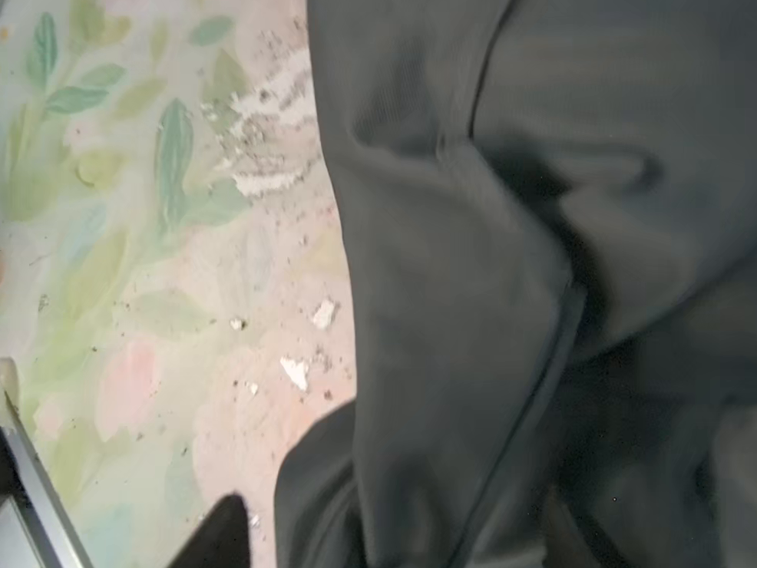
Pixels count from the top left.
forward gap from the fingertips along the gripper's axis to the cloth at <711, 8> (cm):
13.3
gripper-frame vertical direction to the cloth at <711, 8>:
up
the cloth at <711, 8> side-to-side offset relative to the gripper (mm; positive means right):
+117
